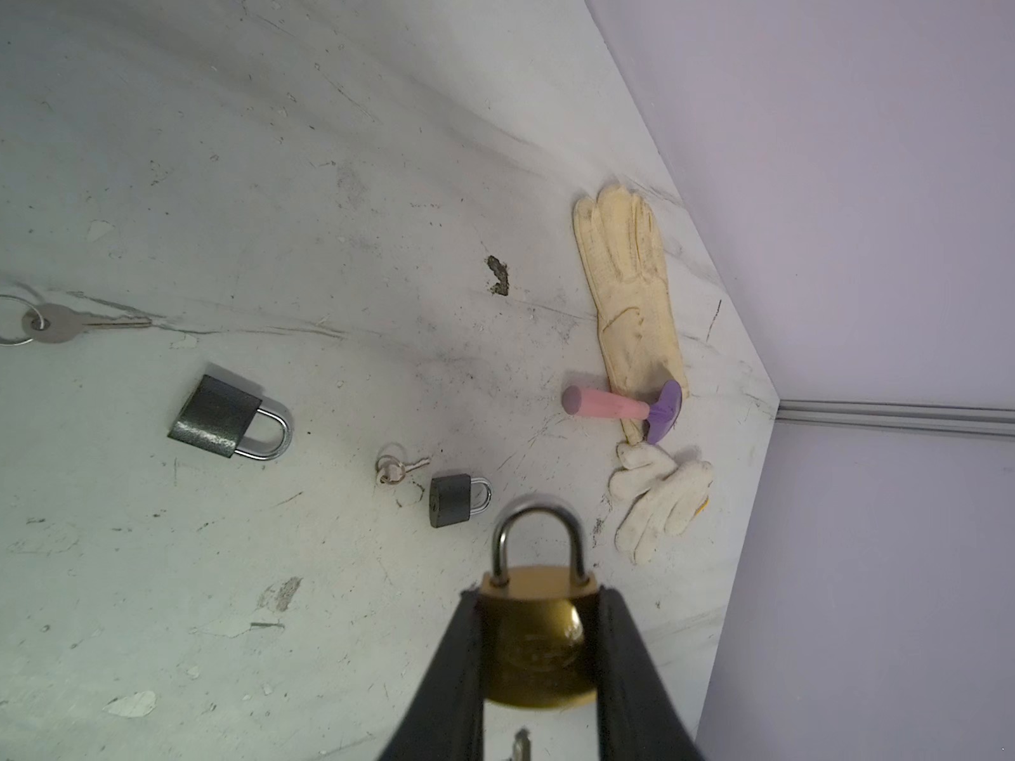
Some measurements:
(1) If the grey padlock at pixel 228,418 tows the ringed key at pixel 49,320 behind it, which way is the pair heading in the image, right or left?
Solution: right
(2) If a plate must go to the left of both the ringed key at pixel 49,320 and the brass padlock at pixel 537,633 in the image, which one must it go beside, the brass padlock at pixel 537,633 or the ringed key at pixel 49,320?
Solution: the ringed key
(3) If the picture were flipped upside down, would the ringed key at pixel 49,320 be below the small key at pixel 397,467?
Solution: yes
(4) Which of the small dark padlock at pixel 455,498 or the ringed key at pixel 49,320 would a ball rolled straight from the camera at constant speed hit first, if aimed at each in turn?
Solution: the ringed key
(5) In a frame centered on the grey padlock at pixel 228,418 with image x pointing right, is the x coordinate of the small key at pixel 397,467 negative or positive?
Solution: positive
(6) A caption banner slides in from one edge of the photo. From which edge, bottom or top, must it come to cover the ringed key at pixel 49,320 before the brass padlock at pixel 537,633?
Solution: top
